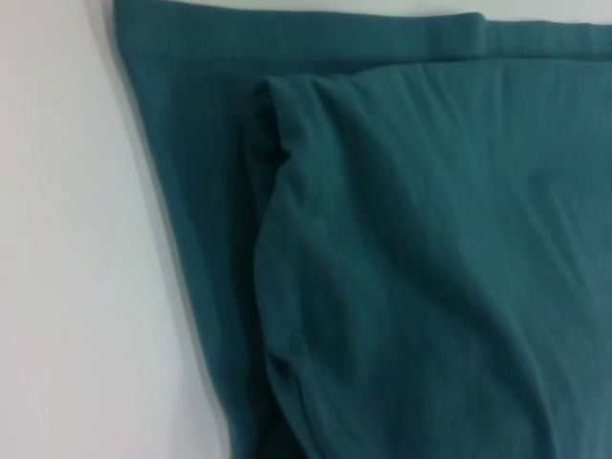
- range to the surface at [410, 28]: 10.7 inches
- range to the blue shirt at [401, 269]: 8.1 inches
